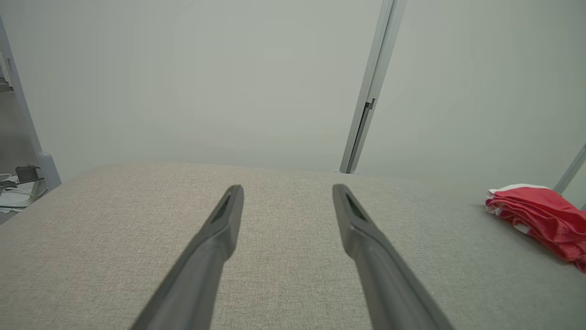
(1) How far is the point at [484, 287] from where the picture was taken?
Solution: 9.7 in
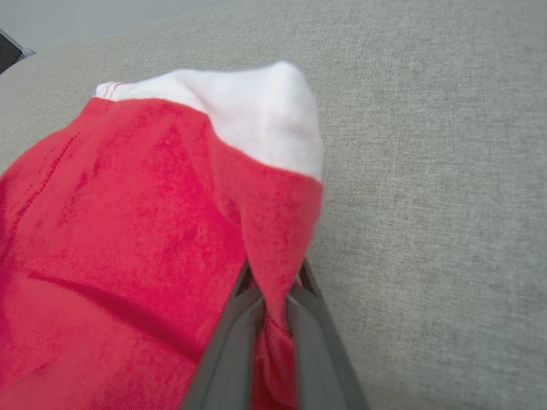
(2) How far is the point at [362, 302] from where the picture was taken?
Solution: 4.3 in
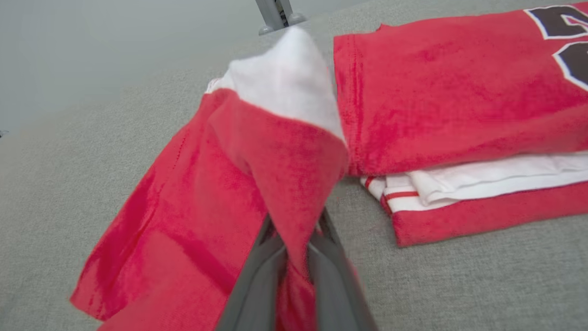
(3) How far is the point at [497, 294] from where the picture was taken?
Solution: 4.9 in
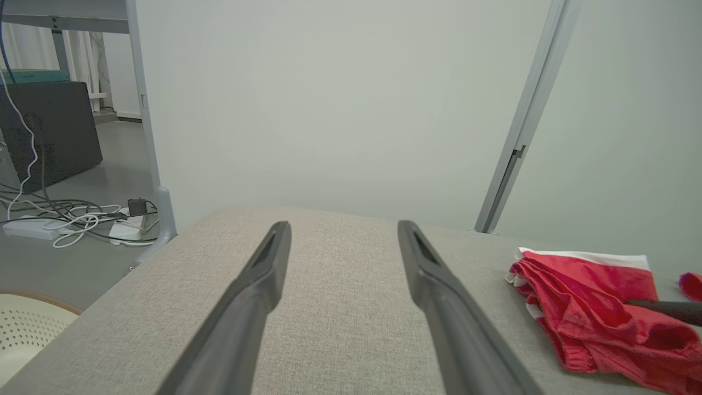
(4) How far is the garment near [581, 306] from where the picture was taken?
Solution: 9.2 in
